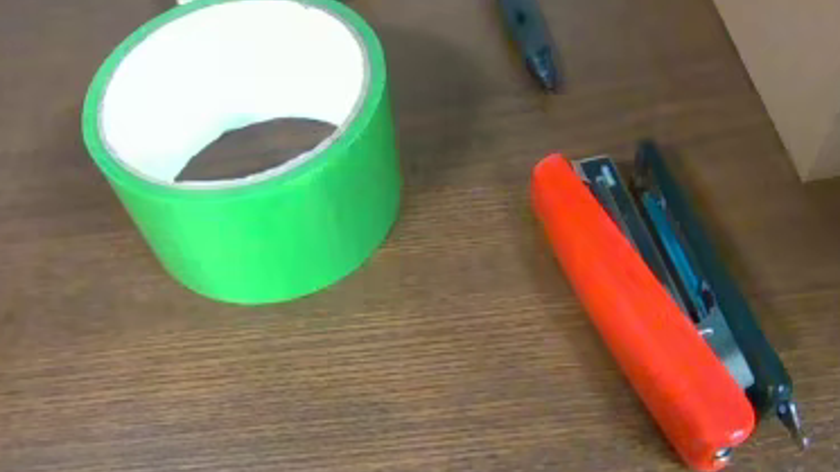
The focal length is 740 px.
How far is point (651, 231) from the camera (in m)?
0.219
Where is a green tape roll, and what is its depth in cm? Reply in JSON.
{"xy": [260, 55], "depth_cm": 24.6}
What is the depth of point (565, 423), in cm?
20.3
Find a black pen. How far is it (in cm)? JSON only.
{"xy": [518, 1], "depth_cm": 28.3}
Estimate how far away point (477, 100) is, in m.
0.268
